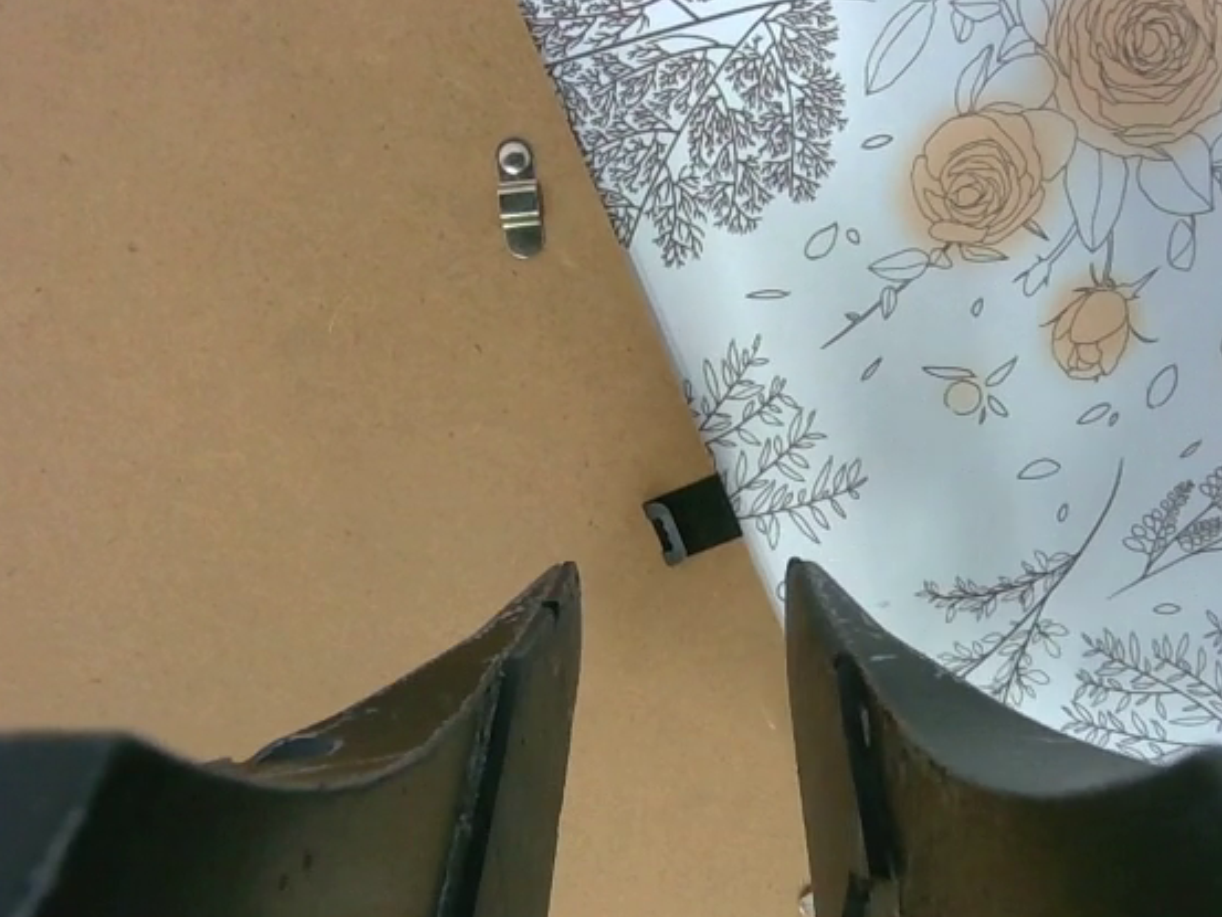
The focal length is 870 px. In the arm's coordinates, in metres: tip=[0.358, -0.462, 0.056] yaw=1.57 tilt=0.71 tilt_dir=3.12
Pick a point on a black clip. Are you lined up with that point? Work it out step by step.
Black clip: at (690, 518)
Where the gripper would land, going straight down: (679, 540)
Error right in the image ~ 0.002 m
Error up in the image ~ 0.004 m
Image right, in the arm's axes = (cos(yaw), sin(yaw)) = (cos(1.57), sin(1.57)) = (0.001, 1.000)
Image up, in the arm's axes = (-sin(yaw), cos(yaw)) = (-1.000, 0.001)
Move = error right * image right + error up * image up = 0.002 * (0.001, 1.000) + 0.004 * (-1.000, 0.001) = (-0.004, 0.002) m
New position = tip + move = (0.358, -0.462) + (-0.004, 0.002) = (0.354, -0.460) m
Length of the move = sqrt((-0.004)**2 + 0.002**2) = 0.004 m
Lined up (within 0.02 m)? 0.004 < 0.02, so yes
